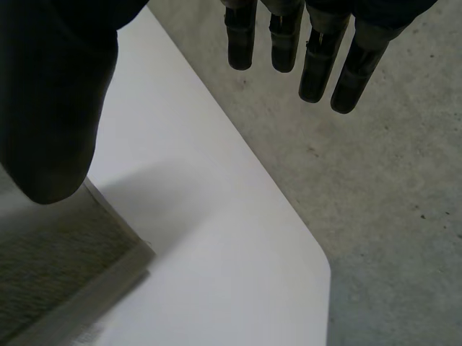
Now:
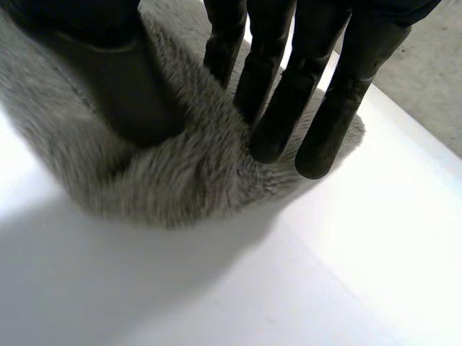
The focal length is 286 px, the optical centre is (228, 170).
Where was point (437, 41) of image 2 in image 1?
[268, 81]
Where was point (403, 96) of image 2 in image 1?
[241, 123]
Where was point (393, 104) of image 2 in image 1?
[231, 127]
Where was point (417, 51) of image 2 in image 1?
[254, 85]
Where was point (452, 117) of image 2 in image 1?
[274, 148]
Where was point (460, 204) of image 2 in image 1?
[243, 225]
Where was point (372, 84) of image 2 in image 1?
[218, 106]
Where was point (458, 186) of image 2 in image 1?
[254, 209]
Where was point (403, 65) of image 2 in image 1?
[243, 94]
